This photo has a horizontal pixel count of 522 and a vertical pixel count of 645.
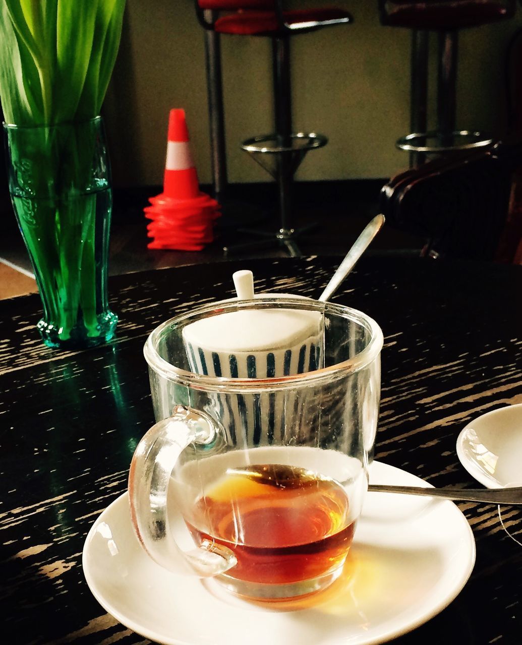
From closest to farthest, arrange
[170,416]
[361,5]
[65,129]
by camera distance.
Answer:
1. [170,416]
2. [65,129]
3. [361,5]

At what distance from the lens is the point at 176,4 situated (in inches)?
120

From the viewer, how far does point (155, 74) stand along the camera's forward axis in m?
3.17

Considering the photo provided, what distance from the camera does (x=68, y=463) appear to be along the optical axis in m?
0.49

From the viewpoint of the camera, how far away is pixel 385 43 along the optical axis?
3031mm

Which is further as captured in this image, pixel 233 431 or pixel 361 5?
pixel 361 5

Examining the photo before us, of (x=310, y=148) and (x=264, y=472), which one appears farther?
(x=310, y=148)

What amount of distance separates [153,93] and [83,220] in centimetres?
269

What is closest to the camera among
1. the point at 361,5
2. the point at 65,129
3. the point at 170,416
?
the point at 170,416

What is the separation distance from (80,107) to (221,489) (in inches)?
16.3

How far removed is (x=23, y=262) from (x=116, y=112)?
0.90 m

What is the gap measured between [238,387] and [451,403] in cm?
26

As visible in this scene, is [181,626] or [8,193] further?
[8,193]

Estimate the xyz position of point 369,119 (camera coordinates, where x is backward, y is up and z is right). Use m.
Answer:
(-3.17, 0.83, 0.44)

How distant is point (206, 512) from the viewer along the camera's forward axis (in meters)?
0.36

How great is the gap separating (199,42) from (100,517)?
9.72 ft

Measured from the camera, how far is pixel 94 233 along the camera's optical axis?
0.69 m

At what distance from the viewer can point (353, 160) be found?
10.5 feet

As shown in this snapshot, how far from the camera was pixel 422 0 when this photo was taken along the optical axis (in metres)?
2.34

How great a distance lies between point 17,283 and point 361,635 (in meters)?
2.30

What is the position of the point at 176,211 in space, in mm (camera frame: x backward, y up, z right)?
(-2633, 375, -287)

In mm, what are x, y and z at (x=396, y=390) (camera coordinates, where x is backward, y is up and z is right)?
(-568, -50, 99)

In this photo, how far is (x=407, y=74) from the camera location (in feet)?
10.1
